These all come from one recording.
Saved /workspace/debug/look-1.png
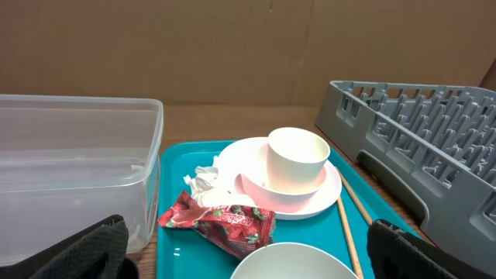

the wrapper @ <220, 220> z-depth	24.7 cm
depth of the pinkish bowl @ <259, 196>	30.5 cm
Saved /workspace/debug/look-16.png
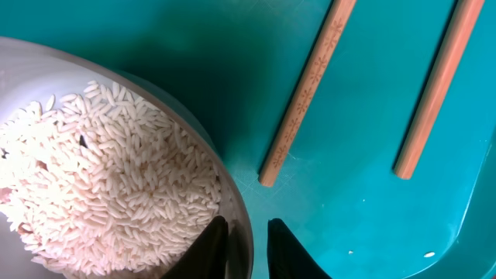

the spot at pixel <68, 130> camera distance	9.4 cm
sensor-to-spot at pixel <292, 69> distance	10.2 cm
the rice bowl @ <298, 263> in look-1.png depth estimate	23.5 cm
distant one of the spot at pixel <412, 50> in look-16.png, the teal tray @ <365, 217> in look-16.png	The teal tray @ <365, 217> in look-16.png
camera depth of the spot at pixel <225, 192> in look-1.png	29.7 cm
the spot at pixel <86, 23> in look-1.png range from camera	47.7 cm
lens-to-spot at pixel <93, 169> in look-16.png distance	9.5 cm
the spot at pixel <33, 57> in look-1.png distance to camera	48.5 cm
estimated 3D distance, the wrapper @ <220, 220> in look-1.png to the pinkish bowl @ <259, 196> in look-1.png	7.2 cm
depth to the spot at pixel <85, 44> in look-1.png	49.4 cm
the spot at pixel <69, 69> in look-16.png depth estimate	8.9 cm
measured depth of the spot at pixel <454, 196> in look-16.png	13.3 cm
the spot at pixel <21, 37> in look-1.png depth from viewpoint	46.5 cm
